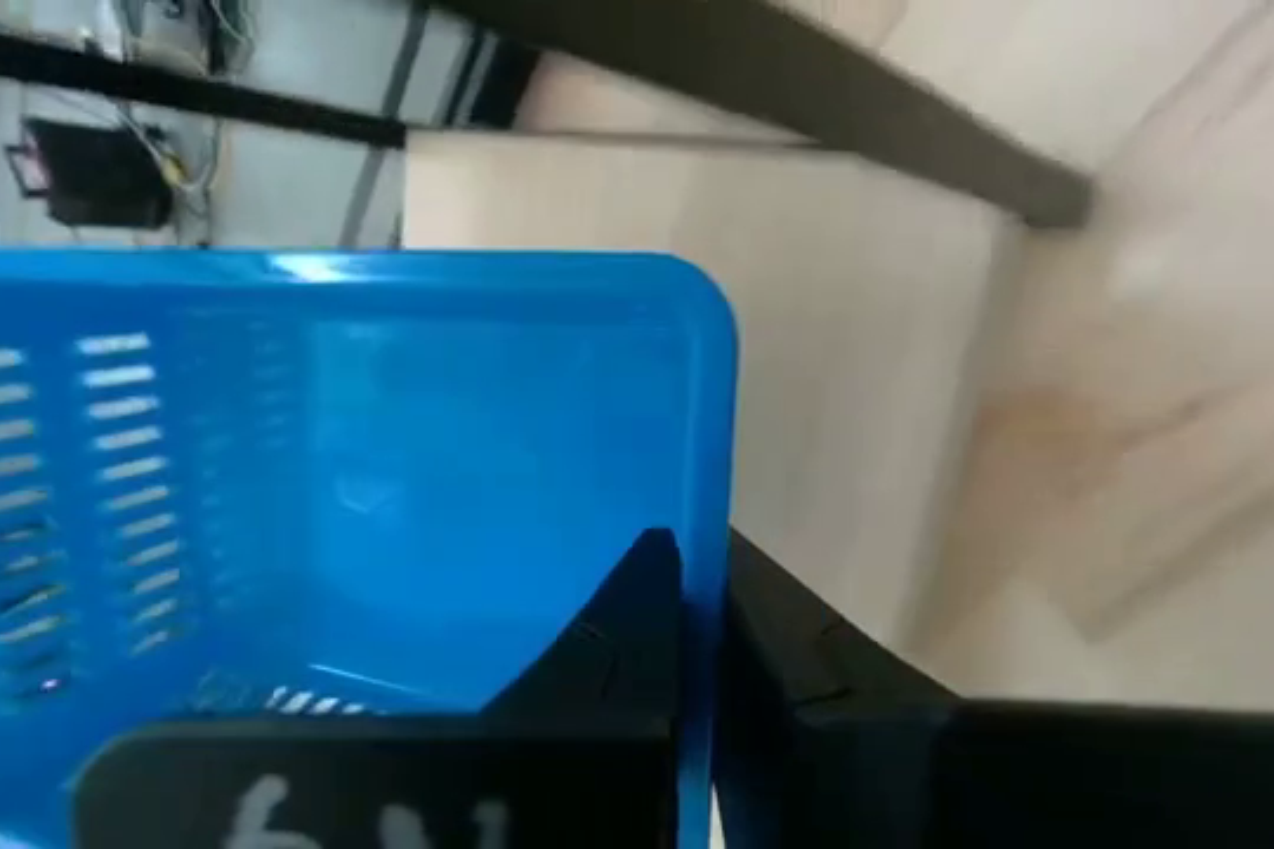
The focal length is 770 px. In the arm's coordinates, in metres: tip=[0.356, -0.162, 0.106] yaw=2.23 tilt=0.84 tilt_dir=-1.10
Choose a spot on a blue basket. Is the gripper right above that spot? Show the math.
Blue basket: pixel (213, 468)
Going straight down, the gripper lands at: (924, 462)
Gap right in the picture: about -0.126 m
Gap up in the picture: about -0.009 m
Picture right, in the arm's axes = (cos(yaw), sin(yaw)) = (cos(2.23), sin(2.23)) = (-0.612, 0.790)
Picture up, in the arm's axes = (-sin(yaw), cos(yaw)) = (-0.790, -0.612)
Move = gap right * picture right + gap up * picture up = -0.126 * (-0.612, 0.790) + (-0.009) * (-0.790, -0.612) = (0.084, -0.094) m
New position = tip + move = (0.356, -0.162) + (0.084, -0.094) = (0.440, -0.256) m
Distance to move = sqrt(0.084^2 + (-0.094)^2) = 0.126 m
Lined up (within 0.02 m)? 0.126 >= 0.02, so no
